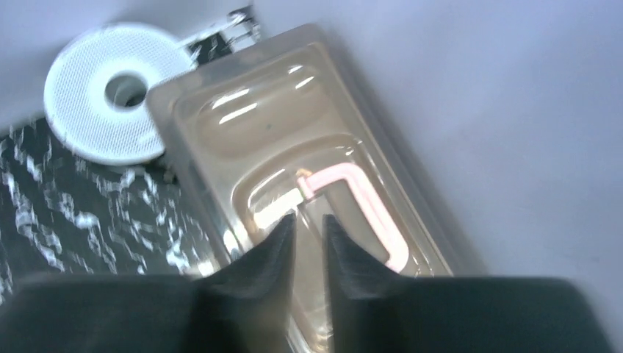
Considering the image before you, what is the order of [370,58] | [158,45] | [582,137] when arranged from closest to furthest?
[582,137] → [370,58] → [158,45]

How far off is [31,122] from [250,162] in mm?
405

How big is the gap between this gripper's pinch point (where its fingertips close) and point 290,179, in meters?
0.141

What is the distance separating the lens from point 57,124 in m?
0.407

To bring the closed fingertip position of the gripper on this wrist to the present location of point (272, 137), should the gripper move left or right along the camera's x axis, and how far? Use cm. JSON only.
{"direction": "left", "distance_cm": 3.4}

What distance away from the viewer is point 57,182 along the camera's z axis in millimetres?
452

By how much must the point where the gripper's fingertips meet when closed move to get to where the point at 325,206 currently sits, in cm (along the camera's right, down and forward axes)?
(1.4, 0.5, 13.9)

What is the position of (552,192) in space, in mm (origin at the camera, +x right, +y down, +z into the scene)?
(168, 9, 220)

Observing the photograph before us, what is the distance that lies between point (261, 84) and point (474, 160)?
20.1cm

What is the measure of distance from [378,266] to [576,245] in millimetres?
222

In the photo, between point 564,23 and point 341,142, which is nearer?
point 564,23

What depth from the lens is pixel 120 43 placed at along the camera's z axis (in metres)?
0.431

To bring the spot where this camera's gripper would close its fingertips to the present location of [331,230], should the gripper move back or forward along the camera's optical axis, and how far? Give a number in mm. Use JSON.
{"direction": "back", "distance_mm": 29}

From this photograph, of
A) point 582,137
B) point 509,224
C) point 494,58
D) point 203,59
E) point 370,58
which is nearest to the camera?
point 582,137

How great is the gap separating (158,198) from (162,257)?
86 mm

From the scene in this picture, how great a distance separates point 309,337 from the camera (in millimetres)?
271

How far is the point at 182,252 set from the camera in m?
0.458

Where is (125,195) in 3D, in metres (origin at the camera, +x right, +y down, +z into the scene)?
(-0.273, 0.024, 0.462)

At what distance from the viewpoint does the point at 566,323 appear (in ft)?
0.101

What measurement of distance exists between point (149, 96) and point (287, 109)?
4.96 inches

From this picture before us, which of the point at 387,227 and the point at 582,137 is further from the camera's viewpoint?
the point at 387,227

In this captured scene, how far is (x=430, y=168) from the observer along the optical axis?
32.5 cm

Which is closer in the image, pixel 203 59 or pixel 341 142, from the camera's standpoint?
pixel 341 142

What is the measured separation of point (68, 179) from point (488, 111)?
1.747 ft

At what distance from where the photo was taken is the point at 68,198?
0.450m

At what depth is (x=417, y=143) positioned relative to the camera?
32.3cm

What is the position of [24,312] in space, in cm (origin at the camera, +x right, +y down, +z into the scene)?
(-2.9, 1.3, 3.1)
